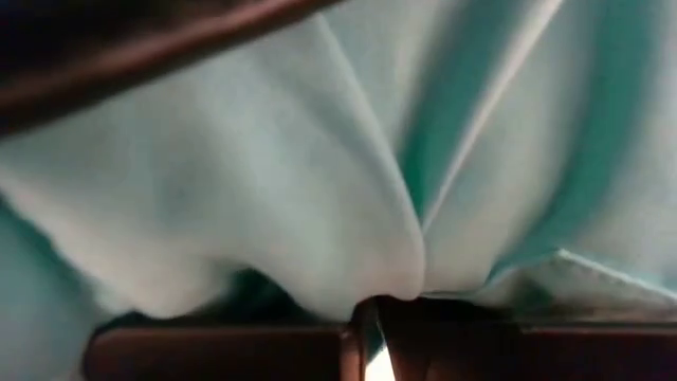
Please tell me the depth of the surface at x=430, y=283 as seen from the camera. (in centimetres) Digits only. 7.0
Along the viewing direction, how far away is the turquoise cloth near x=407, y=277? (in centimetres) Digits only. 6.9
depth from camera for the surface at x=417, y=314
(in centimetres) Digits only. 6.5
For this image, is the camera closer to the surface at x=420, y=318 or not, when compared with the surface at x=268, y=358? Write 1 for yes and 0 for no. 0
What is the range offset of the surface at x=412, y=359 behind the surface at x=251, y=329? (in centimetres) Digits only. 3.2
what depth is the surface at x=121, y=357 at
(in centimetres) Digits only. 3.6
